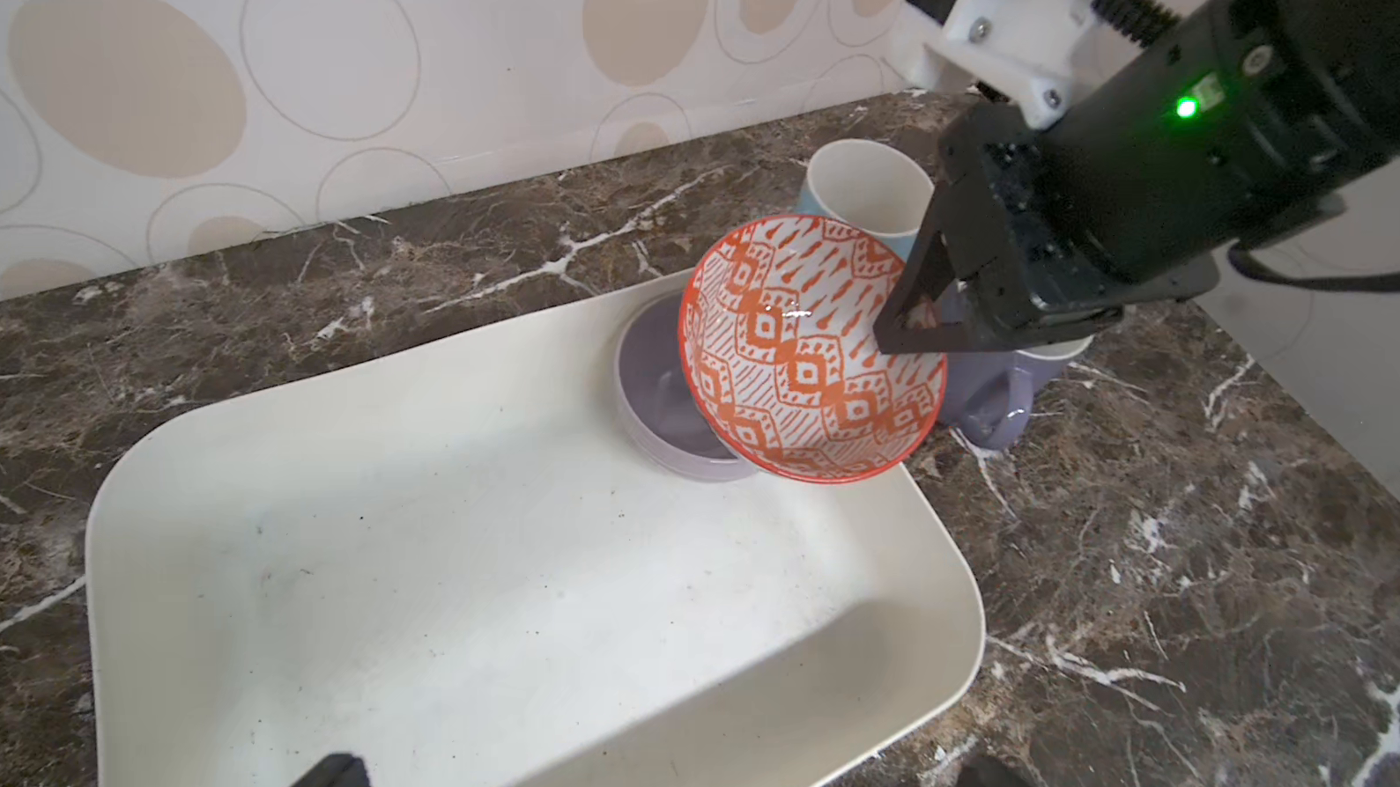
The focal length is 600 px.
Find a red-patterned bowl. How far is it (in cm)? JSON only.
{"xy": [809, 357], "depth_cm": 29.8}
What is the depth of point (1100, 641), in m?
0.362
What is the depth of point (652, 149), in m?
0.539
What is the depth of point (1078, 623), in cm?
36.5
